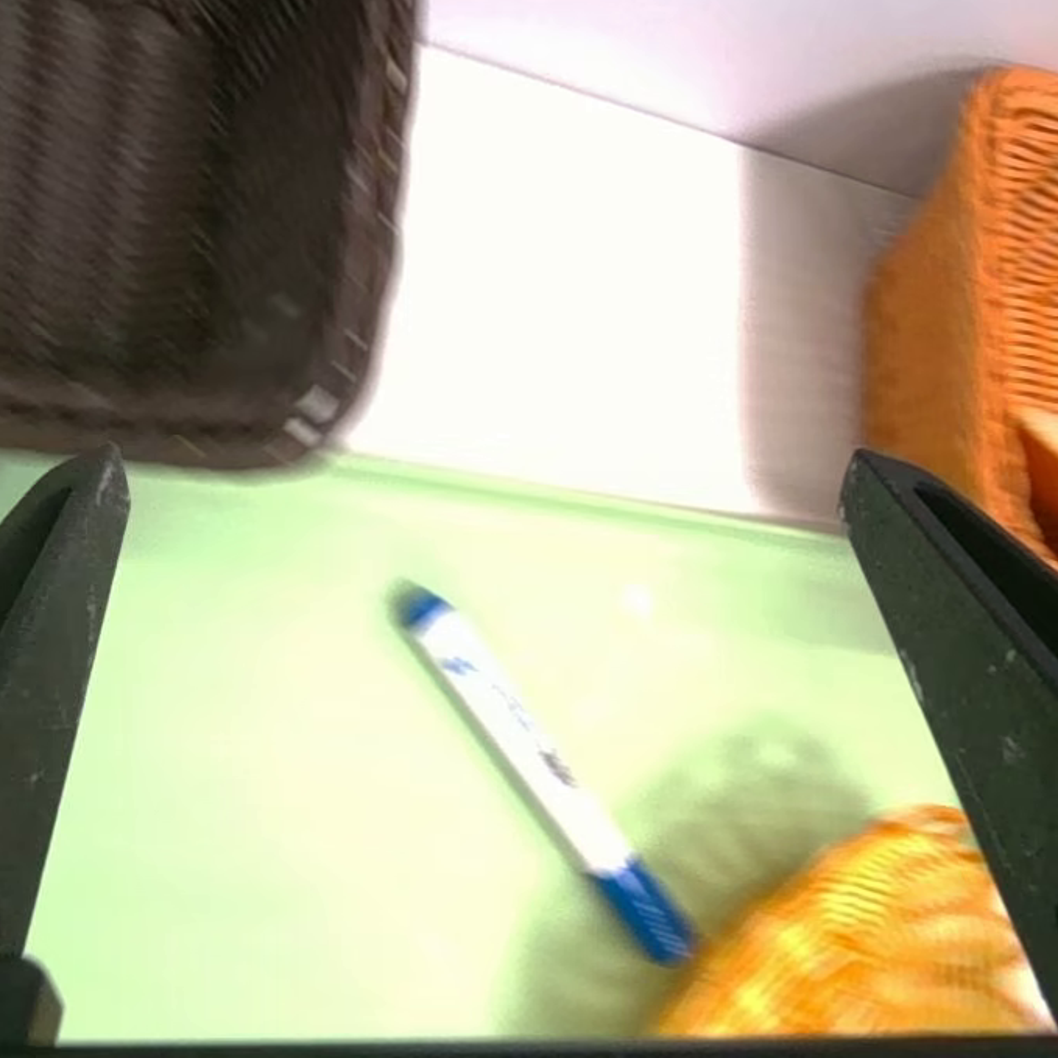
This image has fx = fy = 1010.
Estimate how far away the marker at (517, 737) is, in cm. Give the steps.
Real span ≈ 15.2 cm
Edge pixels: (409, 589), (681, 960)
Span in pixels = √((681 - 409)² + (960 - 589)²) = 460 px
Distance from the camera = focal length × real span / span in pixels = 1010 × 15.2 / 460 = 33.4 cm
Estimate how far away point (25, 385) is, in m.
0.22
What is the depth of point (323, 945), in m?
0.30
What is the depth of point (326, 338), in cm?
24.0
